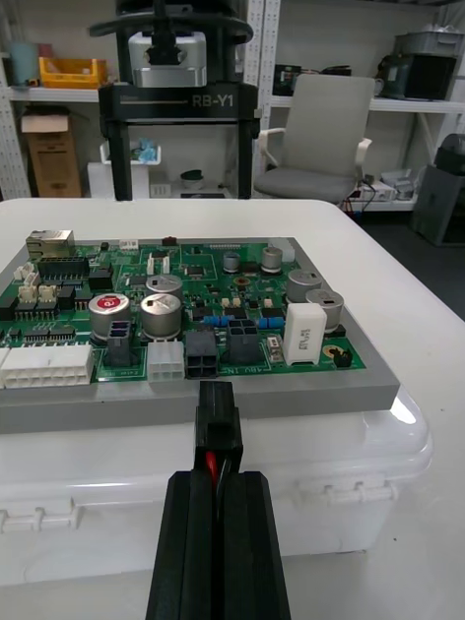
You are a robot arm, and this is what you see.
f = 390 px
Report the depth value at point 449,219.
I'd say 246.2 cm.
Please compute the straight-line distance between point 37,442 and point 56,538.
It's about 6.9 cm.
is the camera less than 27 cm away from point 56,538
Yes
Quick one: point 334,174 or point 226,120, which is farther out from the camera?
Point 334,174, by depth.
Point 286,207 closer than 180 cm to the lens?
Yes
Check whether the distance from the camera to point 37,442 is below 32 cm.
Yes
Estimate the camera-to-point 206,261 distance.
24.6 cm or so.
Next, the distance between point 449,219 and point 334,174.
Roughly 92.5 cm.
